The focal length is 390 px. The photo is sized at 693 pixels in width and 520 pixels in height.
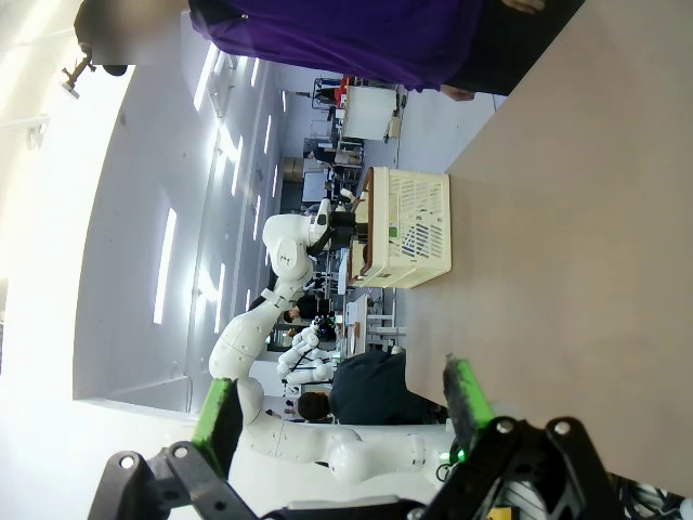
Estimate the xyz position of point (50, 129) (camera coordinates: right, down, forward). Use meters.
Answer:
(-1.946, -0.905, 1.900)

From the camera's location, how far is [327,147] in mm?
5057

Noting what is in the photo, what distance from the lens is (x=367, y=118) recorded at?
14.950ft

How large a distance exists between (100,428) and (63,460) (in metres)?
0.381

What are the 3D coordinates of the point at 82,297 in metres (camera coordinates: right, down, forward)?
(-1.513, 0.173, 1.865)

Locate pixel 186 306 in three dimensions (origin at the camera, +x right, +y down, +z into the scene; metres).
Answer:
(-1.605, 0.391, 3.666)

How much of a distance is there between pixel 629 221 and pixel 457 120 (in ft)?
9.155

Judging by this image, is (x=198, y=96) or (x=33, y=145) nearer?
(x=33, y=145)

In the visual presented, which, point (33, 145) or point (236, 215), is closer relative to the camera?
point (33, 145)

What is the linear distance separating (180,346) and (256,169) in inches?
99.75

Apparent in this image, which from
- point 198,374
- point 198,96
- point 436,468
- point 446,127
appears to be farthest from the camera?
point 198,374

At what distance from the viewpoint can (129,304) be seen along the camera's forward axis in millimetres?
2468

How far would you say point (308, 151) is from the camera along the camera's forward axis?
507.2 centimetres

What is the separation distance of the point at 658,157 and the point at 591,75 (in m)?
0.171

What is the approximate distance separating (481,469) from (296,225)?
3.033ft

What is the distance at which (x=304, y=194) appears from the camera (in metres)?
4.957

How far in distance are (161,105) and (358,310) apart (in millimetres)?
2260

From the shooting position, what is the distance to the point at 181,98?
9.844 ft

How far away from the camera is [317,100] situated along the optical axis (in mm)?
5081

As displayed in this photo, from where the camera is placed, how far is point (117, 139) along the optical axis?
6.910 feet

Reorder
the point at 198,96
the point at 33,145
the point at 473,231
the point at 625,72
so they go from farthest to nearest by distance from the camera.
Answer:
the point at 198,96, the point at 33,145, the point at 473,231, the point at 625,72

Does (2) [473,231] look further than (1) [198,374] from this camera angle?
No

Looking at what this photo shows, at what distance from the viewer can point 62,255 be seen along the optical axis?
5.969 ft
